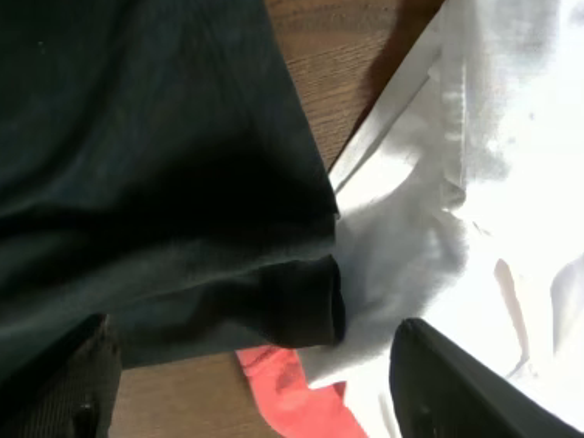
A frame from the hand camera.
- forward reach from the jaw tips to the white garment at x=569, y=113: 9.7 centimeters
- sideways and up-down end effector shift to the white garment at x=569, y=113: 11.2 centimeters right; 1.2 centimeters up
